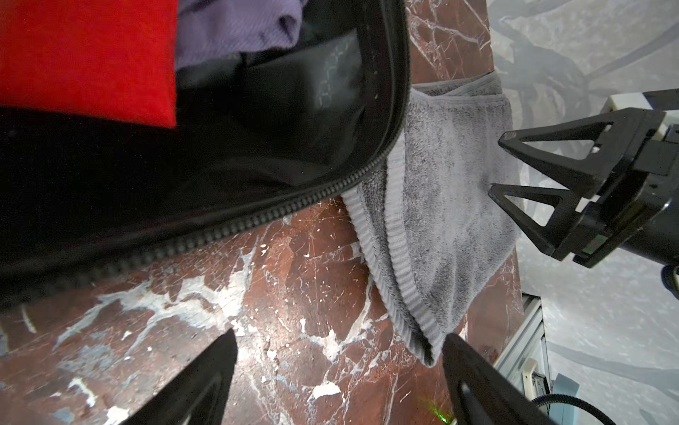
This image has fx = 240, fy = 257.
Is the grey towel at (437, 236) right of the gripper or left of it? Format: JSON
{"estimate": "right"}
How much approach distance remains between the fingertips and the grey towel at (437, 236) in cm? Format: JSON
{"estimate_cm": 12.9}
